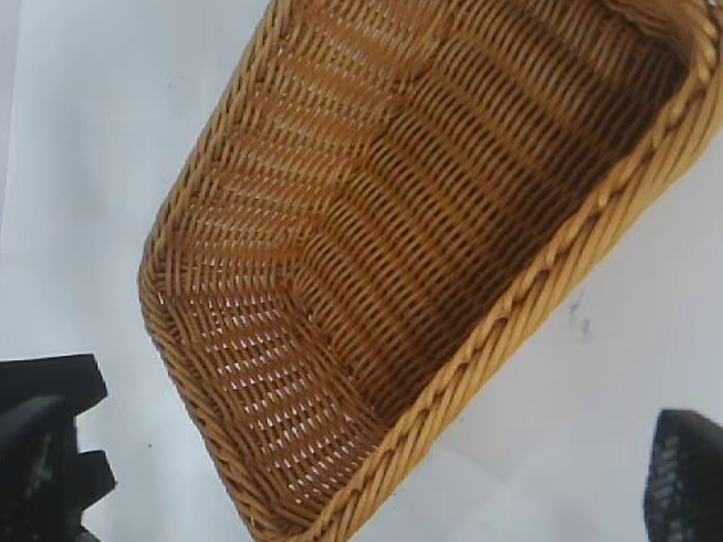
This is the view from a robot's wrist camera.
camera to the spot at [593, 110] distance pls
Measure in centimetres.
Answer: Roughly 32.2 centimetres.
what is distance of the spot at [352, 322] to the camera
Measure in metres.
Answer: The camera is 0.410 metres from the spot at [352, 322].
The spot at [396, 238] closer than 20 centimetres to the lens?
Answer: Nope
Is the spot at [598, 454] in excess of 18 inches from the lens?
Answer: Nope
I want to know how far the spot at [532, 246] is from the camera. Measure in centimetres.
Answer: 34.1 centimetres, roughly.
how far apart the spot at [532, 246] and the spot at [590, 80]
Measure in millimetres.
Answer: The distance is about 74 millimetres.
